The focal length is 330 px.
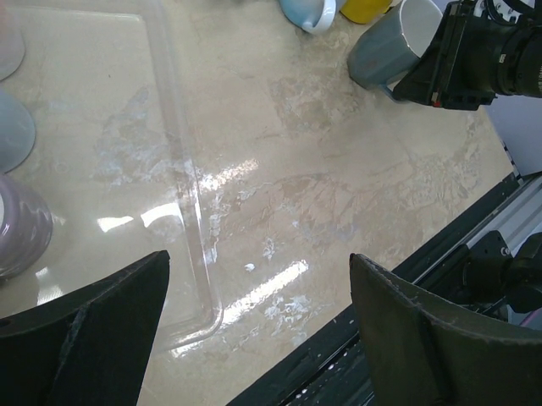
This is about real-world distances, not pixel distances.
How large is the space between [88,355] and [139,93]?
1.091 feet

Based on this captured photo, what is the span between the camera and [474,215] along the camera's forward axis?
0.530m

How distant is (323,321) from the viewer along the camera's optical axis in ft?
1.288

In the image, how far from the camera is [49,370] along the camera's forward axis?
6.9cm

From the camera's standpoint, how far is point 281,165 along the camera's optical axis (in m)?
0.409

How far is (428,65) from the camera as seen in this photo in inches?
14.31

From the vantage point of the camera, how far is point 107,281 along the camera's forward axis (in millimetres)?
105

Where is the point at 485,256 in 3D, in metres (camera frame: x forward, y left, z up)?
(0.502, -0.321, -0.078)

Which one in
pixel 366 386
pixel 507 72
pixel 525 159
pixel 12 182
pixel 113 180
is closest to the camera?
pixel 12 182

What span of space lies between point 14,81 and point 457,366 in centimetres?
40.7

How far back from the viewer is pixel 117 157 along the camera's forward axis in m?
0.336

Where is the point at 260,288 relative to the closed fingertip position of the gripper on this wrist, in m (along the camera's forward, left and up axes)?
(0.222, 0.010, -0.068)

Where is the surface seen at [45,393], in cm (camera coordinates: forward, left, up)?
(6.8, 4.8, -3.9)

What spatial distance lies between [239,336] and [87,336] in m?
0.290

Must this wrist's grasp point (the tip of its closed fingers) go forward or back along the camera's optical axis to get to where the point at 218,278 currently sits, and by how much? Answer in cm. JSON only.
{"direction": "forward", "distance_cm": 20.6}

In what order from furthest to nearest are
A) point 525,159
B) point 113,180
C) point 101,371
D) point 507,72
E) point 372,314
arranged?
1. point 525,159
2. point 113,180
3. point 507,72
4. point 372,314
5. point 101,371

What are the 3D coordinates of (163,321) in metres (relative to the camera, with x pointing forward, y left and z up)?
(0.325, 0.112, -0.115)

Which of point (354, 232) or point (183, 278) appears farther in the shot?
point (354, 232)

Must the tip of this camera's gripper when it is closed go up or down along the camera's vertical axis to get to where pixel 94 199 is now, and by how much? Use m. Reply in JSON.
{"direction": "up", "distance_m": 0.031}

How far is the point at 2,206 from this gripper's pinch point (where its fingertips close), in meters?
0.192

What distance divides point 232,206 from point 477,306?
1.229 ft

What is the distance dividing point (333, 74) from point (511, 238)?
405 millimetres

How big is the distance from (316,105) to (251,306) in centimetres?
27.3

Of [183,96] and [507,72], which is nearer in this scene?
[507,72]

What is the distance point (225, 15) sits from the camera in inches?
16.38

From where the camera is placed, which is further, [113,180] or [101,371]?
[113,180]

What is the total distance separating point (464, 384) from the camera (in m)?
0.060
